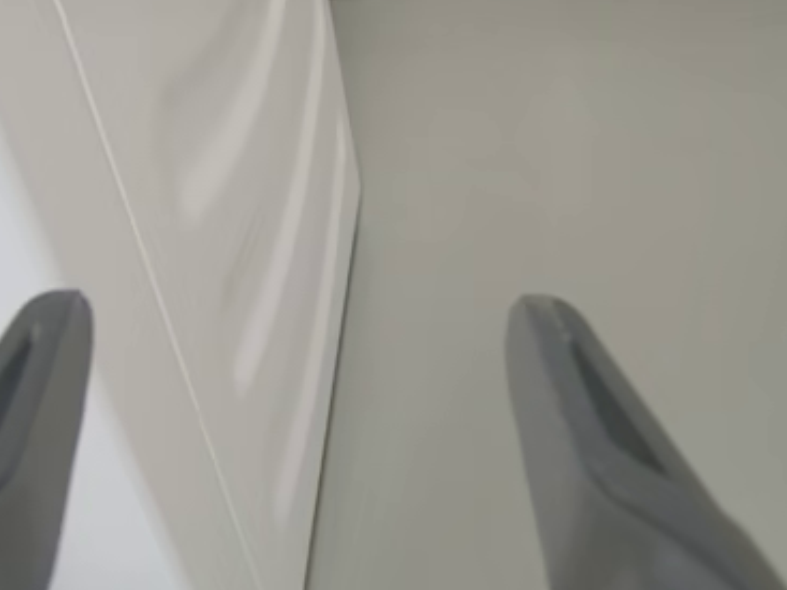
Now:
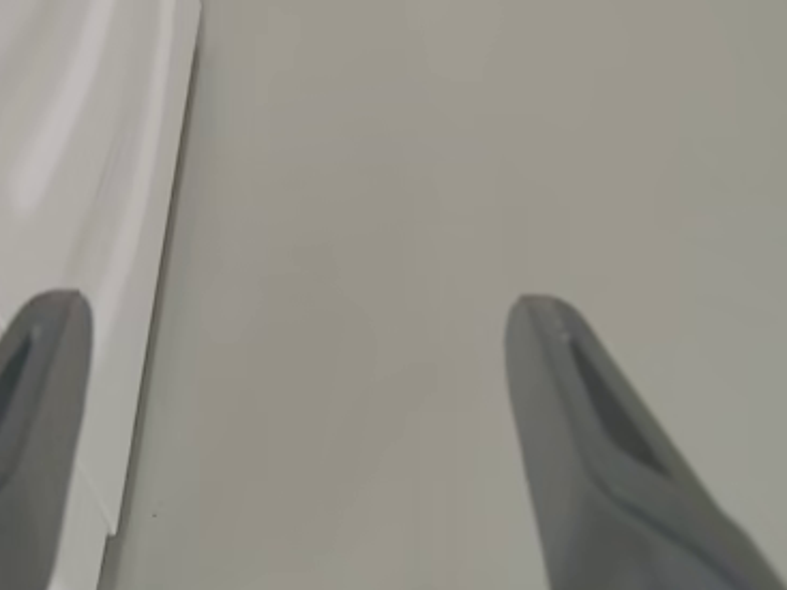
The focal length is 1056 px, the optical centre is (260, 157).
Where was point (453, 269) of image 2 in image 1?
hidden
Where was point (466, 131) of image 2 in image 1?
[611, 320]
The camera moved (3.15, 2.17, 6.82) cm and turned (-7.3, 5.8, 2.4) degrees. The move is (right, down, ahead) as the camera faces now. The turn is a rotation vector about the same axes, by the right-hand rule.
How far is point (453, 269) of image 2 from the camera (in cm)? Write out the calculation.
Match in image 1: hidden, so can't triangulate
Estimated depth ≈ 50.3 cm
